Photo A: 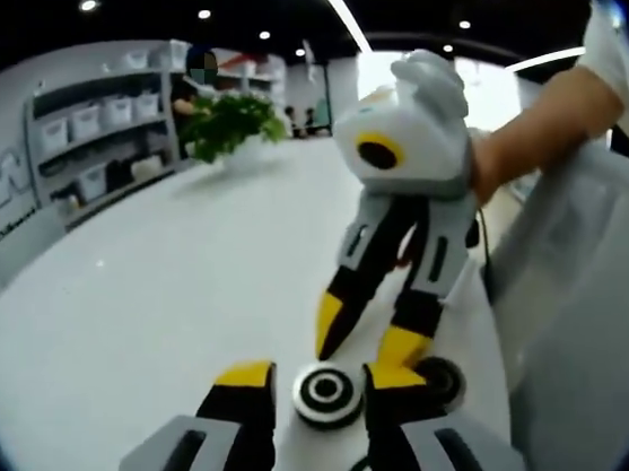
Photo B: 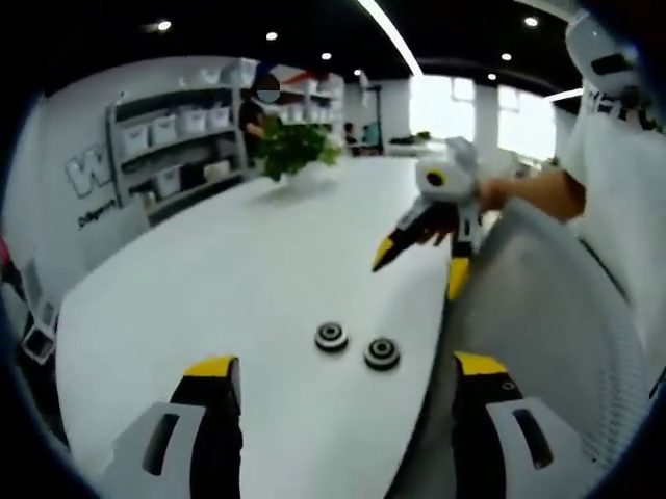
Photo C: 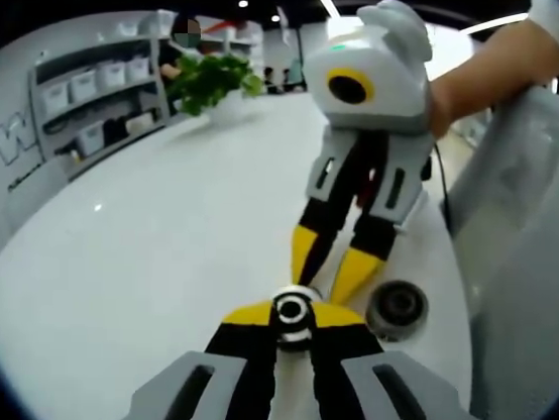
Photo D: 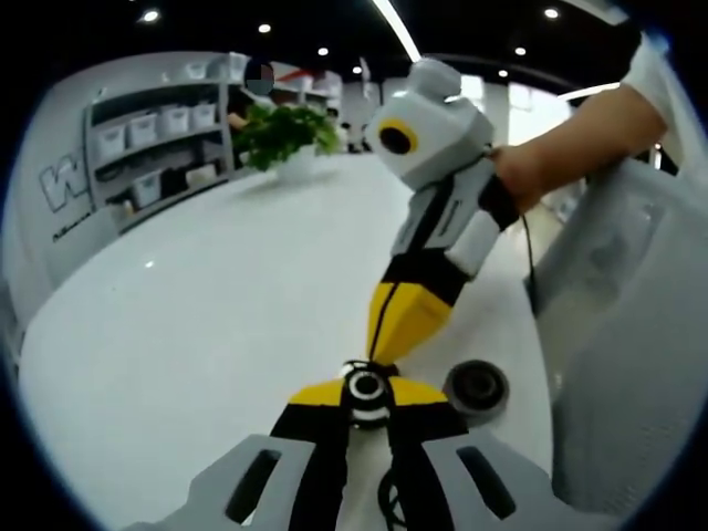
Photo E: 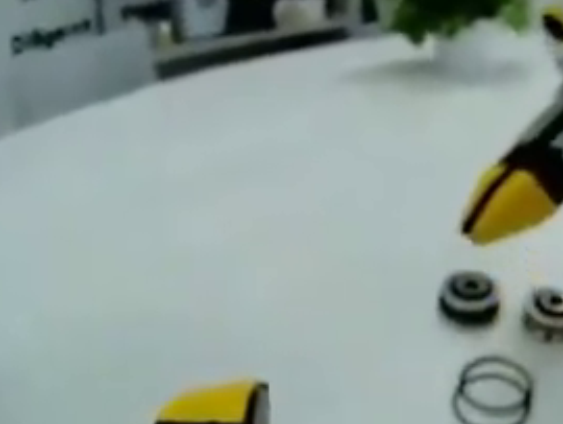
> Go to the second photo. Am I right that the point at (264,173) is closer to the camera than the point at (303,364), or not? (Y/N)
N
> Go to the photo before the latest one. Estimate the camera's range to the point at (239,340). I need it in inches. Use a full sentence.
The distance from the camera to the point at (239,340) is 7 inches.
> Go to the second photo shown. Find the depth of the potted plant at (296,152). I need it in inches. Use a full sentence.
Relative to the camera, the potted plant at (296,152) sits at a depth of 30 inches.
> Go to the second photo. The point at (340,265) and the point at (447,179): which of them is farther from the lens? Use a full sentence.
Of the point at (340,265) and the point at (447,179), the one farther from the camera is the point at (340,265).
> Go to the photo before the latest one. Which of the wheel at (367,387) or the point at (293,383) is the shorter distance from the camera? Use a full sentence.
Comparing how far the wheel at (367,387) and the point at (293,383) are from the camera, the nearer is the wheel at (367,387).
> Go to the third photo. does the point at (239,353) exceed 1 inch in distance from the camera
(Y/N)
Y
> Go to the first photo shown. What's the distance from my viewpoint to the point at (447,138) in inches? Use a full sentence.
The camera is separated from the point at (447,138) by 4 inches.
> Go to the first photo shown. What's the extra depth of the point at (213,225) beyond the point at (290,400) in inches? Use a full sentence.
The point at (213,225) is more remote from the camera than the point at (290,400) by 11 inches.
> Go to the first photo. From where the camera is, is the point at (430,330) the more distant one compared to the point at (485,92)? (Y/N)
N
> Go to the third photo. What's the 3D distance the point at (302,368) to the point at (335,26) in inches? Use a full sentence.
Going straight from the point at (302,368) to the point at (335,26) covers 209 inches.
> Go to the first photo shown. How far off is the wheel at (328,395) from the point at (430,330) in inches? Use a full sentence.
Measured in 3D, the distance from the point at (430,330) to the wheel at (328,395) is 3 inches.
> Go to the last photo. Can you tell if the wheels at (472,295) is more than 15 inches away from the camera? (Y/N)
N
